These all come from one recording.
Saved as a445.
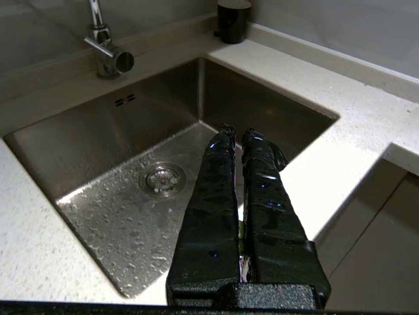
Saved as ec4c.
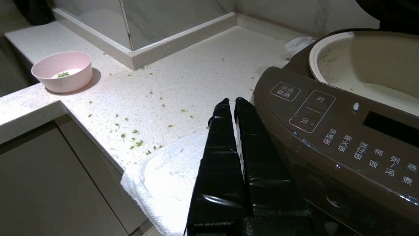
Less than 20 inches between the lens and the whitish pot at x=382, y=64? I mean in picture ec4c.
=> yes
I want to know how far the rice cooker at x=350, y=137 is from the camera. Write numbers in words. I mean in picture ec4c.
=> six inches
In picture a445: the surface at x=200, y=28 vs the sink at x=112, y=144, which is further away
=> the surface at x=200, y=28
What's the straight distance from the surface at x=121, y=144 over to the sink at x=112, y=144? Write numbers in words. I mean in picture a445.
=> one inch
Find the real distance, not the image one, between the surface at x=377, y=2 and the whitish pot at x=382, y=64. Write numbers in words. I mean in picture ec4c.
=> four inches
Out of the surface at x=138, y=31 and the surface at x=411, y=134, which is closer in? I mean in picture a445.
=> the surface at x=411, y=134
